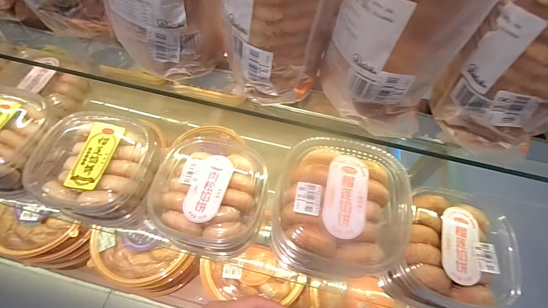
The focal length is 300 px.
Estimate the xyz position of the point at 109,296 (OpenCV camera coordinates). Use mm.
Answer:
(-712, 616, 1317)

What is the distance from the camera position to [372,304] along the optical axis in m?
0.638

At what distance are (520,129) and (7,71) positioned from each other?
897mm

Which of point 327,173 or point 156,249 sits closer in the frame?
point 327,173

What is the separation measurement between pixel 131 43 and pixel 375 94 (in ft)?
0.791

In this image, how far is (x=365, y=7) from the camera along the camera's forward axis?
0.717 ft

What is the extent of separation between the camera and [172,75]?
33.2cm

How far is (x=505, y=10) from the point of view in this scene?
0.221 meters

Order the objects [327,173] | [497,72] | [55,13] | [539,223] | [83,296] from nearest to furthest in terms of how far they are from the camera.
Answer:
1. [497,72]
2. [55,13]
3. [327,173]
4. [83,296]
5. [539,223]

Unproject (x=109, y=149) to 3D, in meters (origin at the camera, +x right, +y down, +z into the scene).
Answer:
(-0.258, -0.007, 0.477)

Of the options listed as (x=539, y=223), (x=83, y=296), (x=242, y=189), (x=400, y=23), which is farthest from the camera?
(x=539, y=223)

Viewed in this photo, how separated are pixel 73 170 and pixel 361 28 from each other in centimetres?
44.8

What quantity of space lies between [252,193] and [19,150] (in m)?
0.367

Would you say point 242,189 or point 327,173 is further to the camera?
point 242,189

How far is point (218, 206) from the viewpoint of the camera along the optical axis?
431 mm

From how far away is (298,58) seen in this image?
273mm

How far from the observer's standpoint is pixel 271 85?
0.299m

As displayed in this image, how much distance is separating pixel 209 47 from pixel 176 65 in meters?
0.041

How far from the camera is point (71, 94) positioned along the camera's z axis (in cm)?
65.0

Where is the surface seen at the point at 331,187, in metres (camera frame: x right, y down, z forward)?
(0.072, 0.042, 0.377)

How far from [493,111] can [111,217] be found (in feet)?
1.765

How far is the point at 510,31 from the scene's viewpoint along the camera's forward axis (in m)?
0.222

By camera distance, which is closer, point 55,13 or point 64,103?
point 55,13
